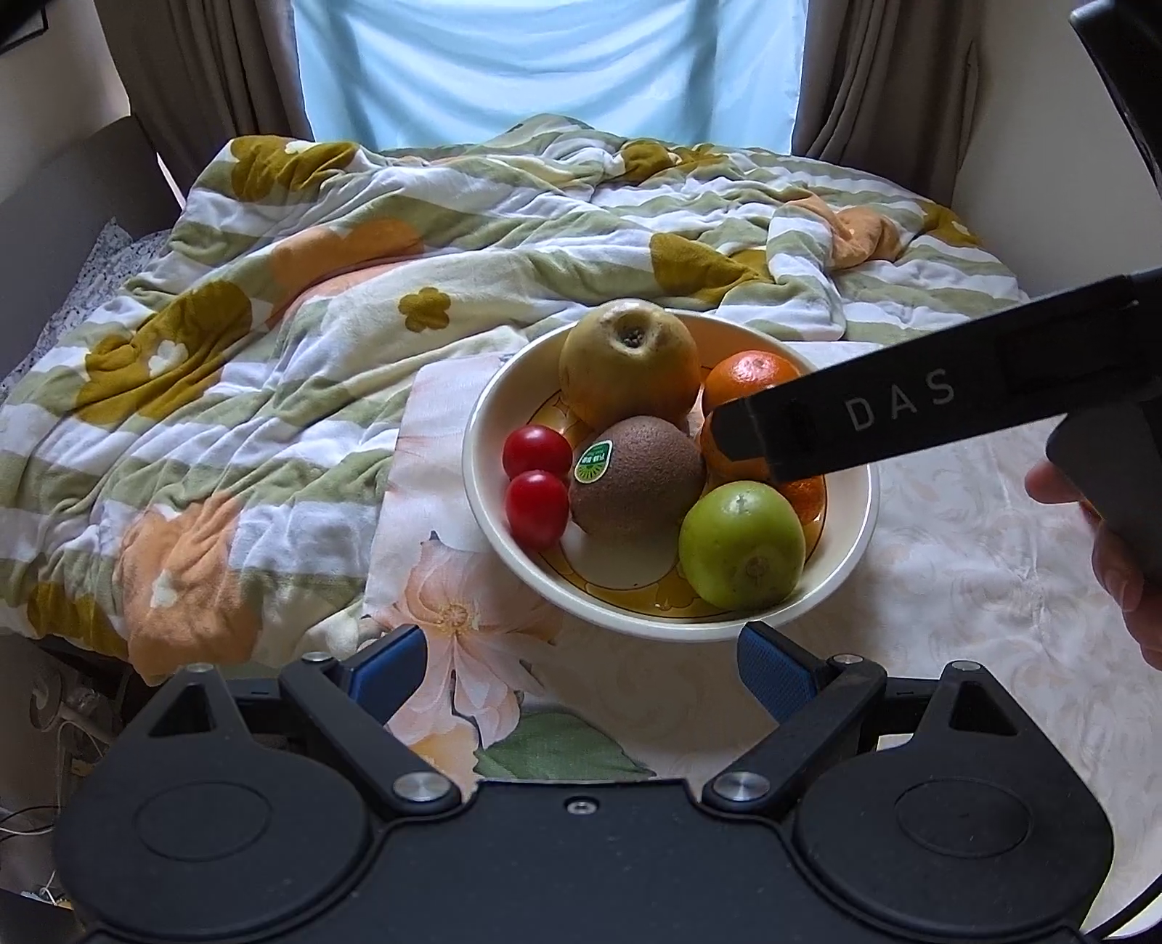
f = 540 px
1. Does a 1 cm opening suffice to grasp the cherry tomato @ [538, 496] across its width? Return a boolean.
false
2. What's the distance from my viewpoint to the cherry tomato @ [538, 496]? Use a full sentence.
The estimated depth of the cherry tomato @ [538, 496] from the camera is 22.6 cm.
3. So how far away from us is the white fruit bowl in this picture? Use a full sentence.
The white fruit bowl is at a depth of 23.1 cm.
